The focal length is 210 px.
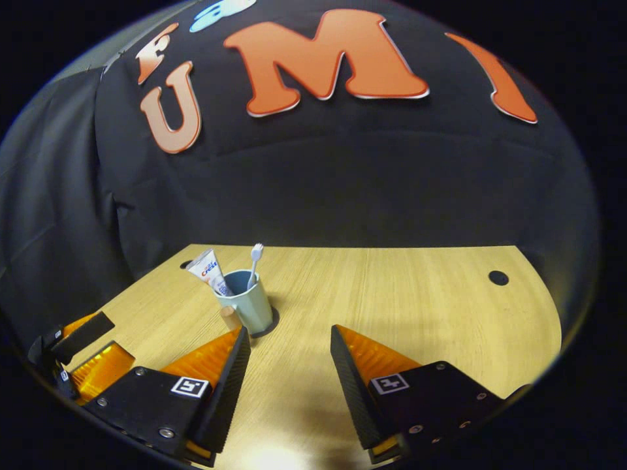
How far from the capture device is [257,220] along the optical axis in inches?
17.56

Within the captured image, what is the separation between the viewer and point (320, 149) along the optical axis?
0.312 metres

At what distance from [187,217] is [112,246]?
1.595ft

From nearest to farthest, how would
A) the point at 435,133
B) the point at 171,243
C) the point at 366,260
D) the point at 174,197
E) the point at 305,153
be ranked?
the point at 435,133 → the point at 305,153 → the point at 366,260 → the point at 174,197 → the point at 171,243

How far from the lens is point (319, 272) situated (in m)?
0.383

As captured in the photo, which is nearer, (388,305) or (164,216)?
(388,305)

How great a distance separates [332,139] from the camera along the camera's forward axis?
29.6 centimetres

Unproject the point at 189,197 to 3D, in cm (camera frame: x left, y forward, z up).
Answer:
(31.0, 46.0, 11.2)

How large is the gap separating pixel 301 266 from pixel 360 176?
0.219 metres

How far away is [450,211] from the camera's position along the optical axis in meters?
0.306

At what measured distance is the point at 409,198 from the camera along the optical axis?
321mm

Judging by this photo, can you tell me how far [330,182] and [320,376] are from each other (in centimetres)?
32.2

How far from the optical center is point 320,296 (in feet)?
1.073

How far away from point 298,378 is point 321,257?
10.69 inches

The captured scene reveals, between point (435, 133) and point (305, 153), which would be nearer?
point (435, 133)

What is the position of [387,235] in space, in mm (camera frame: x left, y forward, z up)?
(-140, 379, 0)

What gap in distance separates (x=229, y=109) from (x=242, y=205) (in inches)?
9.06

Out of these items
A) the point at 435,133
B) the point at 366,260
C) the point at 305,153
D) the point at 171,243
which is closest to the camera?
the point at 435,133

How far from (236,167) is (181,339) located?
37.1cm

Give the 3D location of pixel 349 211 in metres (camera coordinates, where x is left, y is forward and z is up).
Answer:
(-0.065, 0.371, 0.047)

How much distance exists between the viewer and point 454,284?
0.277m

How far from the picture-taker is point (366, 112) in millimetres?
252
